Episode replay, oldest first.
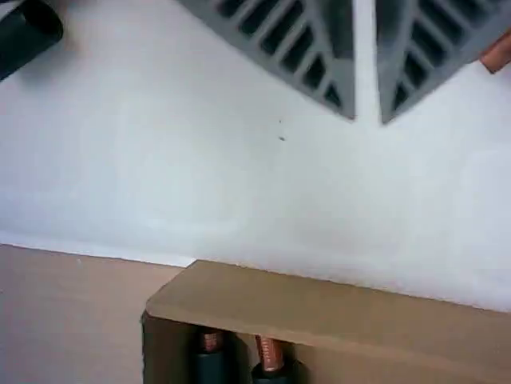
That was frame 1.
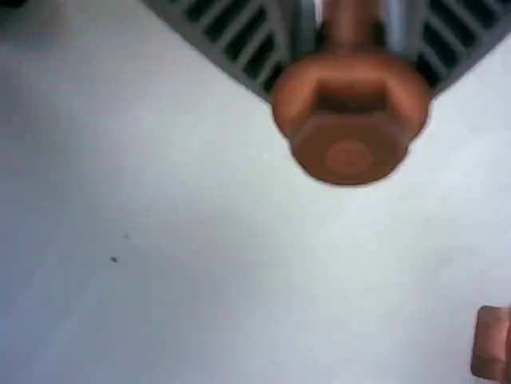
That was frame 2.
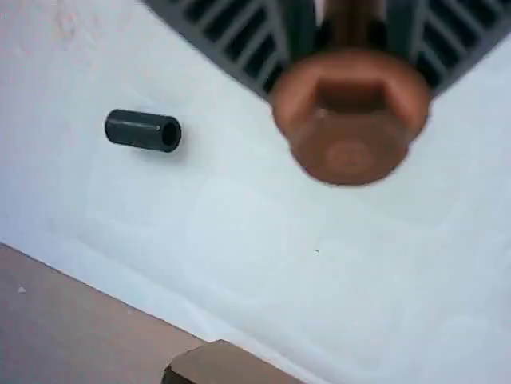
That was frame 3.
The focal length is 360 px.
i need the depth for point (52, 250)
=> 10.8 inches
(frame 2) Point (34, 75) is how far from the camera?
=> 6.8 inches
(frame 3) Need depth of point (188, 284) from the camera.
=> 12.0 inches
